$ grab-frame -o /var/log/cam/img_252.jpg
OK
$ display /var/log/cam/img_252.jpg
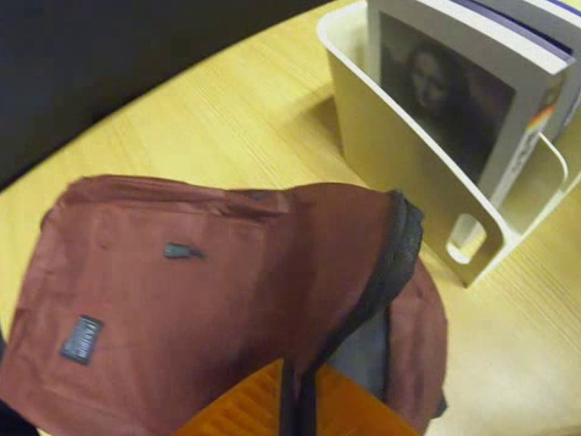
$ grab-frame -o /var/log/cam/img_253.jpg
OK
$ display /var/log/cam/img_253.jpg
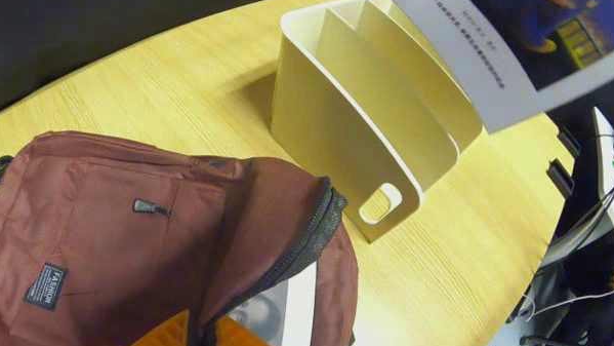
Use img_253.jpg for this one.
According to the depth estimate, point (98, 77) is 43.0 cm from the camera.
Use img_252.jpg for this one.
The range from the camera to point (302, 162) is 45.1 cm.
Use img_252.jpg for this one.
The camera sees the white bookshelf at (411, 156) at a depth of 29.2 cm.
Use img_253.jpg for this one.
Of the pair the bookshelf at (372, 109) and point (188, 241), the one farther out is the bookshelf at (372, 109).
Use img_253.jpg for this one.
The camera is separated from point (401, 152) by 40.5 cm.
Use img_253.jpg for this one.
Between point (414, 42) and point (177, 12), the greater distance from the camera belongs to point (177, 12).
